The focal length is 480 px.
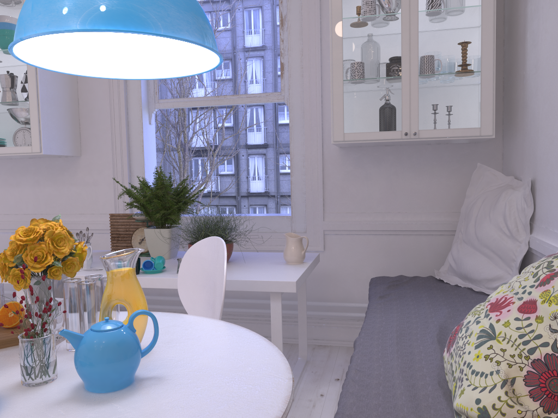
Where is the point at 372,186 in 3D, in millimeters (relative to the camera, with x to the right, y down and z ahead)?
(576, -135, 2960)

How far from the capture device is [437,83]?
2.46 m

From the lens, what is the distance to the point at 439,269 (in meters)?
2.91

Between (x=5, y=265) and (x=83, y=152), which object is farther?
(x=83, y=152)

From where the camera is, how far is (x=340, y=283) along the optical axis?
10.0 feet

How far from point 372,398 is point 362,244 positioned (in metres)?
1.77

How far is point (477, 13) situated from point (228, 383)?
2.20 metres

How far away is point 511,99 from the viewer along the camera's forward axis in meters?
2.59

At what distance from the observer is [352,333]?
3041mm

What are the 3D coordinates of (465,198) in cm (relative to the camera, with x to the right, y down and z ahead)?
(103, -6, 268)

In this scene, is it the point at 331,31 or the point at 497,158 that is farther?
the point at 497,158

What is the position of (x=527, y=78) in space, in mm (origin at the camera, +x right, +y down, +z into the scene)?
(1176, -617, 2285)

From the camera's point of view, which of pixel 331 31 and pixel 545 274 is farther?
pixel 331 31

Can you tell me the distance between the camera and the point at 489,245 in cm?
235

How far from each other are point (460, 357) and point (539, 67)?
1.55 metres

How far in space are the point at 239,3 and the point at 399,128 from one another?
1.47 metres

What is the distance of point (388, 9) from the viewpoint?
8.16ft

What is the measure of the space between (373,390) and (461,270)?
4.35 feet

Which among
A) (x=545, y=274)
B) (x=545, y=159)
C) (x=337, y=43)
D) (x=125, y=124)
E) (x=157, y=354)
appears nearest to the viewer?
(x=545, y=274)

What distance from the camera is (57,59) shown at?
58.6 inches

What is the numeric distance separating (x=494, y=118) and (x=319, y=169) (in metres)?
1.04

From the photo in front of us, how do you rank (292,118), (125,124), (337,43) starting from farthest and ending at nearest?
(125,124)
(292,118)
(337,43)

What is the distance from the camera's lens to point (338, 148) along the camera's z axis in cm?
299
